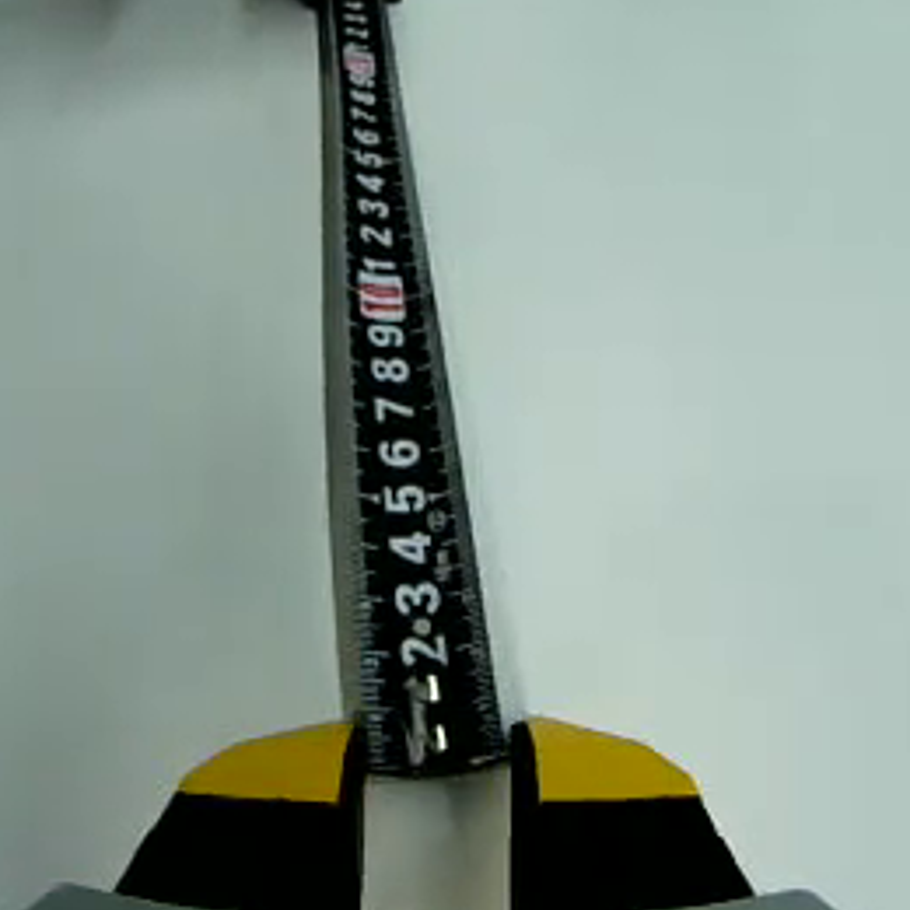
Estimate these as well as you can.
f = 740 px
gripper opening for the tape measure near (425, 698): 2.5cm
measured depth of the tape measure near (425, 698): 11.3cm
